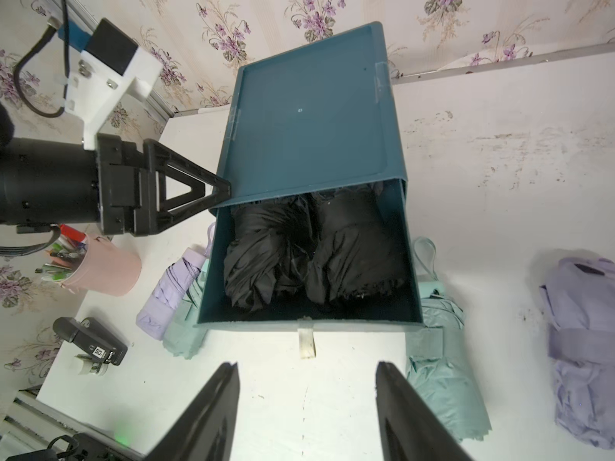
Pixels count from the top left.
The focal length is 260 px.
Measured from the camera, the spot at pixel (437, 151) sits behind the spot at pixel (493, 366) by 140mm.
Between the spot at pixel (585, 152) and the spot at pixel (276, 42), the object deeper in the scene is the spot at pixel (276, 42).
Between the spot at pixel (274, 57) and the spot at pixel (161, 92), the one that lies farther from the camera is the spot at pixel (161, 92).
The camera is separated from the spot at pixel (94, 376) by 475mm.
